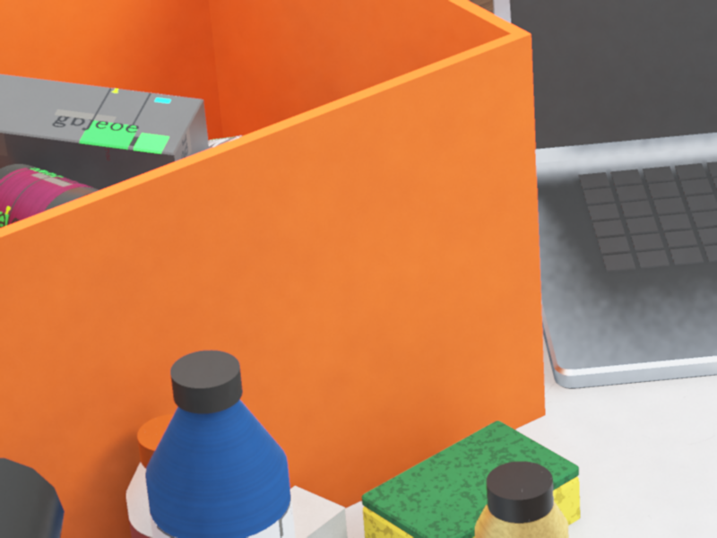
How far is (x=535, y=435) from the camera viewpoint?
4.680 feet

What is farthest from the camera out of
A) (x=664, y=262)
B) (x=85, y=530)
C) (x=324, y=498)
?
(x=664, y=262)

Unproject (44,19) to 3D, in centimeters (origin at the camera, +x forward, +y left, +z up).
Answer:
(152.0, 17.2, 13.7)

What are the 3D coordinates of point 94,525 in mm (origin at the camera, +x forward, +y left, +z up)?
(1290, 123, -119)

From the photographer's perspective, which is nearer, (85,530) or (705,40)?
(85,530)

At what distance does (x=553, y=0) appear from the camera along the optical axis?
1616 mm

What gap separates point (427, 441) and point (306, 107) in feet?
0.75

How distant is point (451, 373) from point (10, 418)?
25.3cm

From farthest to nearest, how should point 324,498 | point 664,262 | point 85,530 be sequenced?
point 664,262 → point 324,498 → point 85,530

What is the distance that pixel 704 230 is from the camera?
5.140 ft

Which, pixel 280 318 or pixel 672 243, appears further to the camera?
pixel 672 243

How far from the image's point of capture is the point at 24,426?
4.078 ft

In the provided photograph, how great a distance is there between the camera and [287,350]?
1.32m

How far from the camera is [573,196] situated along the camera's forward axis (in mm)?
1612

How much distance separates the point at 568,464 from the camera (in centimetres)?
134.5

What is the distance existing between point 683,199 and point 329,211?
36.3 cm

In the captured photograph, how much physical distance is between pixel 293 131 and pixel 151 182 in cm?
7.6

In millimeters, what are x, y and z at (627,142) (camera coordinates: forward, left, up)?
(1648, -160, 75)

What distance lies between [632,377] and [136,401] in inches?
12.03

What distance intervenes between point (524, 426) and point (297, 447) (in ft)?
0.48

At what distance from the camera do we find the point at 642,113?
5.388ft

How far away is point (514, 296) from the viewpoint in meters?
1.39
